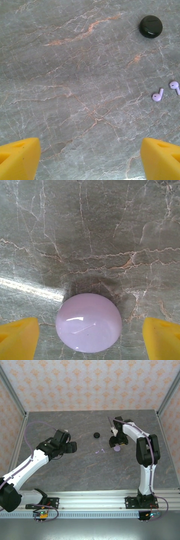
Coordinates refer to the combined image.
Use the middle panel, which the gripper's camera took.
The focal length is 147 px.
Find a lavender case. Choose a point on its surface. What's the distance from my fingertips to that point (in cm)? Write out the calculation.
Where the fingertips would meet: at (90, 323), depth ~ 9.3 cm
Lavender case: at (88, 322), depth ~ 10.0 cm
Ahead = object depth - fingertip depth = 10.0 - 9.3 = 0.7 cm
Right of the fingertips ~ -0.1 cm
Down from the fingertips ~ 0.2 cm
Distance = sqrt(ahead**2 + right**2 + down**2) = sqrt(0.7**2 + (-0.1)**2 + 0.2**2) = 0.7 cm
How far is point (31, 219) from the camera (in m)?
0.10
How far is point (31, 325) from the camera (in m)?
0.08
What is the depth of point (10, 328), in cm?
7.4
